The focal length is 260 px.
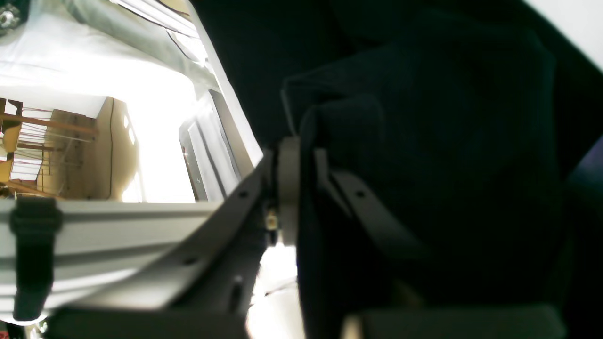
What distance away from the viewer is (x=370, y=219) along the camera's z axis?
71 millimetres

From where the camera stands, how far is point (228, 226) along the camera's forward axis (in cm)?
6.8

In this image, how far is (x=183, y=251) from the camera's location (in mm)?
60

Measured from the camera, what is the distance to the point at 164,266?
2.17 inches

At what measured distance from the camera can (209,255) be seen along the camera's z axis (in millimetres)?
58

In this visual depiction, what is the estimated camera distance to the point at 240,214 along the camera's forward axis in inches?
2.87
